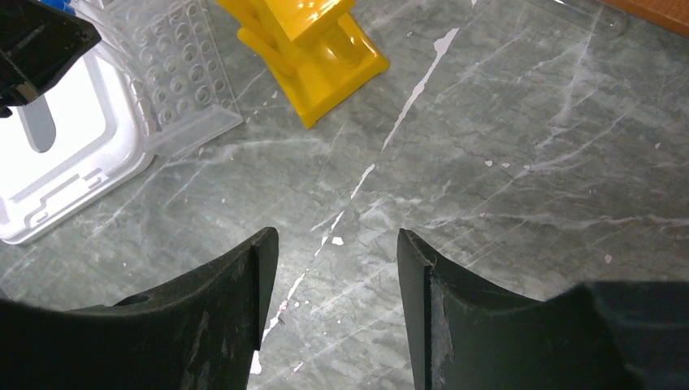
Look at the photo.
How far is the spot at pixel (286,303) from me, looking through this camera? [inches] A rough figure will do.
I'd say 11 in.
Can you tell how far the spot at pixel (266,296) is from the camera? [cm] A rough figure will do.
Depth: 14 cm.
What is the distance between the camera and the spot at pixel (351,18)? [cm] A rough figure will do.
Looks like 26 cm.
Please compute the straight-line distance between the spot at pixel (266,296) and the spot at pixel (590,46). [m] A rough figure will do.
It comes to 0.25 m.
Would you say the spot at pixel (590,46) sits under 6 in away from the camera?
no
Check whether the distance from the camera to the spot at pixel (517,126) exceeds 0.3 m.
no
